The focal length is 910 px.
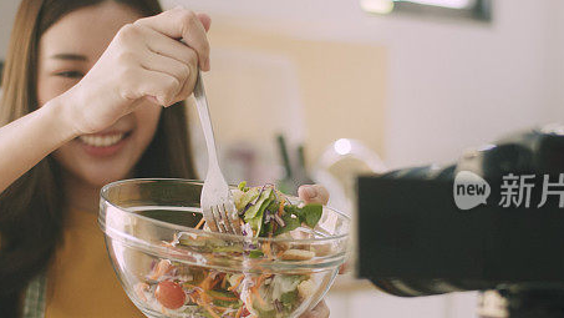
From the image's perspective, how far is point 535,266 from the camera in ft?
1.73

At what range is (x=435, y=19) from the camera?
3.19 meters

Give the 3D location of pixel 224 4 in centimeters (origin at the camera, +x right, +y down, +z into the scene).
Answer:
(-14, -38, 225)

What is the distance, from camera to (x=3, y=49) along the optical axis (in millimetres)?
1709

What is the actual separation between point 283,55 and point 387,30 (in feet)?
1.66

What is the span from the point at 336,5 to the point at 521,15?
1228 millimetres

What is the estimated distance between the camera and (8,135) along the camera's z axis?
2.67ft

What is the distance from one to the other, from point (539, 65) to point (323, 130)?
1095 mm

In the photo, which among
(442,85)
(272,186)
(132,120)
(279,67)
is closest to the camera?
(272,186)

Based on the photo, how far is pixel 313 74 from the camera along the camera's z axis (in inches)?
111

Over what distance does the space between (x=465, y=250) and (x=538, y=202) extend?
5 centimetres

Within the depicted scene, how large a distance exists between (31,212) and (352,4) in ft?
5.07

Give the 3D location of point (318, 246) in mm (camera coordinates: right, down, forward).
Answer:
(26, 63, 652)

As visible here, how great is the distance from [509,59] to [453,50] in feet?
0.97

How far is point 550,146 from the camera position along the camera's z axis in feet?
1.74

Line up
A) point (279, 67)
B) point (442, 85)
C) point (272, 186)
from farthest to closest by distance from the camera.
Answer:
point (442, 85) > point (279, 67) > point (272, 186)

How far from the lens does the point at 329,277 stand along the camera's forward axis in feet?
2.25

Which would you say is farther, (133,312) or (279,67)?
(279,67)

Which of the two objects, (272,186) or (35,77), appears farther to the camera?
(35,77)

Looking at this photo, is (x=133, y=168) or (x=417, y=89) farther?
(x=417, y=89)

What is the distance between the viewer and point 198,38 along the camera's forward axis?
2.41 ft

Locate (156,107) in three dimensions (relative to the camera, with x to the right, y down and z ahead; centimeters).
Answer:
(-15, -6, 111)

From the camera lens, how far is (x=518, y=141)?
533mm
